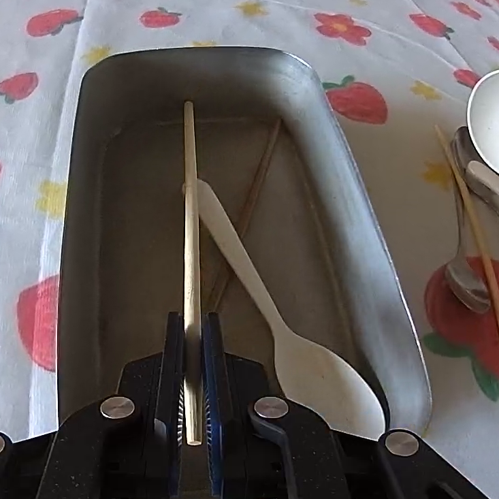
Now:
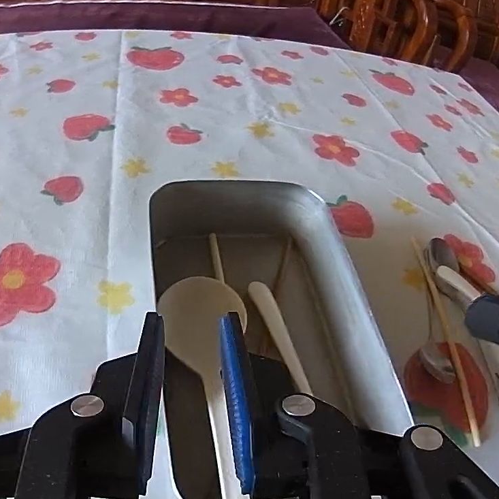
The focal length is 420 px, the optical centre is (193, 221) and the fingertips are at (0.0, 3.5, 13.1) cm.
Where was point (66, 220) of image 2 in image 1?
[14, 118]
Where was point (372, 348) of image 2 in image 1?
[375, 261]
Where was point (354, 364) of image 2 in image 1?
[353, 279]
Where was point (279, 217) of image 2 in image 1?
[259, 92]
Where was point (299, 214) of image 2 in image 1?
[284, 89]
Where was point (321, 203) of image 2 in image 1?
[310, 72]
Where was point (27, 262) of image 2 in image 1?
out of view
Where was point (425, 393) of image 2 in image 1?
[451, 323]
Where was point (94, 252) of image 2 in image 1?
[38, 150]
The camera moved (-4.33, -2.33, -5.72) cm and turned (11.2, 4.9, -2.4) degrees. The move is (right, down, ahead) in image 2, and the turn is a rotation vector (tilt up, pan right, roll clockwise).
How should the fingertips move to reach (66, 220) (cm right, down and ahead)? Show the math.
Same point in image 1: (14, 118)
Lens distortion: too large to triangulate
Estimated depth: about 31.6 cm
Right of the camera: about -9.9 cm
Down from the camera: about -0.1 cm
From the fingertips = (right, down, depth) - fingertips = (-9.9, -0.1, 31.6) - (0.0, 3.5, 13.1) = (-9.9, -3.6, 18.5) cm
Between the fingers? no
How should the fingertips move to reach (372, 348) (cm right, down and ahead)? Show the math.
Same point in image 1: (375, 261)
Lens distortion: too large to triangulate
Estimated depth: about 21.1 cm
Right of the camera: about 10.0 cm
Down from the camera: about 7.1 cm
From the fingertips = (right, down, depth) - fingertips = (10.0, 7.1, 21.1) - (0.0, 3.5, 13.1) = (10.0, 3.6, 8.0) cm
Between the fingers? no
